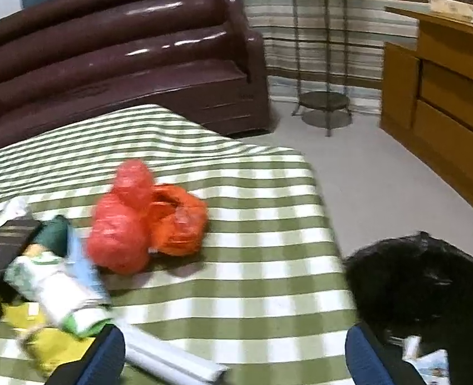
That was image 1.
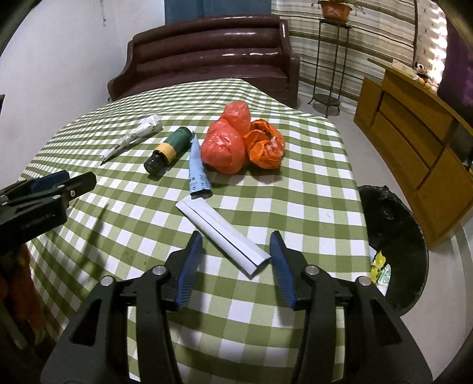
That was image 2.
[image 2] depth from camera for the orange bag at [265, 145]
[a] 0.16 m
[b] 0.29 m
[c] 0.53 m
[a] 0.16 m
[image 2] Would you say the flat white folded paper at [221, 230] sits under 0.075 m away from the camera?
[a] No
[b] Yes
[a] No
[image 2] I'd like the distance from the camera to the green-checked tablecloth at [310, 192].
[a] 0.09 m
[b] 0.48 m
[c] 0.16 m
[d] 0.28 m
[c] 0.16 m
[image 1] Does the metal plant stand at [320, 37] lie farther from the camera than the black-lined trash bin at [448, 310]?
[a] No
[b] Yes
[b] Yes
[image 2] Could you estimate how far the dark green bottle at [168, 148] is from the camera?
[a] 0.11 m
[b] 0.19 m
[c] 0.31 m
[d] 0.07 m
[b] 0.19 m
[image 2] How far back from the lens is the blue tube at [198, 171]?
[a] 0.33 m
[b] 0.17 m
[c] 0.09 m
[b] 0.17 m
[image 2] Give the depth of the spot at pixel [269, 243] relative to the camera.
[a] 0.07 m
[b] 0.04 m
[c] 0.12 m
[c] 0.12 m
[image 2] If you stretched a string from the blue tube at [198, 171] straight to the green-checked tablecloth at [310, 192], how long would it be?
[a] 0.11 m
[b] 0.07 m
[a] 0.11 m
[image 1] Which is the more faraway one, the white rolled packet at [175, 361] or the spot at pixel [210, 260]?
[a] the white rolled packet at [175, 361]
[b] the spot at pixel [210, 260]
[b] the spot at pixel [210, 260]
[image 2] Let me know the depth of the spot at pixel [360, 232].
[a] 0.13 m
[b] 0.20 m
[a] 0.13 m
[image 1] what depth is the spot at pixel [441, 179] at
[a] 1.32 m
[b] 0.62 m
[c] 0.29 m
[a] 1.32 m
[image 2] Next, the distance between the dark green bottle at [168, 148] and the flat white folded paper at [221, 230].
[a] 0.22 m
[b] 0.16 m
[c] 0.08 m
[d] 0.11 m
[d] 0.11 m
